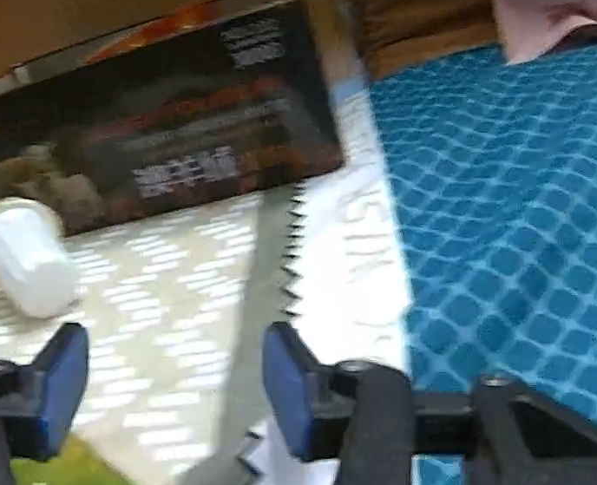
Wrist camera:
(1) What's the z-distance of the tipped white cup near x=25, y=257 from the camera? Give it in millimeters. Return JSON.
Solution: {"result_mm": 255}
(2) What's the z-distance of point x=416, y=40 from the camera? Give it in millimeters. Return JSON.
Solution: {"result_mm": 441}
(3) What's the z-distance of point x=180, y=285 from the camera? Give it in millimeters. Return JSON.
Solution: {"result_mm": 260}
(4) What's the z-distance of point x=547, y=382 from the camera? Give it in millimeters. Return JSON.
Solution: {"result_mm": 166}
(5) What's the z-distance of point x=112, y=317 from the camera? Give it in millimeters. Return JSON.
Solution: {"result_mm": 251}
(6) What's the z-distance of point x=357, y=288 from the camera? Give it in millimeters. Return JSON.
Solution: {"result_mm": 224}
